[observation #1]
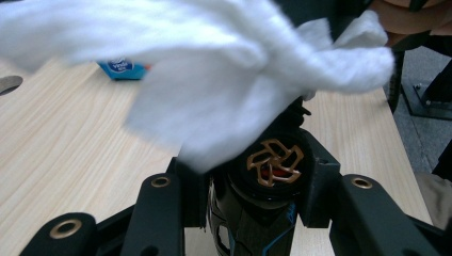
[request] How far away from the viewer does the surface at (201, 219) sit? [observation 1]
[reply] 75 mm
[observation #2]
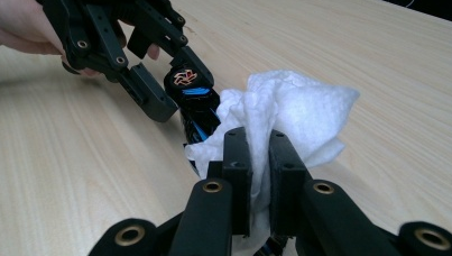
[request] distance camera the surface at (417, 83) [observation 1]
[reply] 1299 mm
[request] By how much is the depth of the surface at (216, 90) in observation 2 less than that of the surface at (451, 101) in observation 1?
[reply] 912 mm
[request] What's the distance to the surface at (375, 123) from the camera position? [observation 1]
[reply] 258 mm
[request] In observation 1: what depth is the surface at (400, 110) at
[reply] 1189 mm
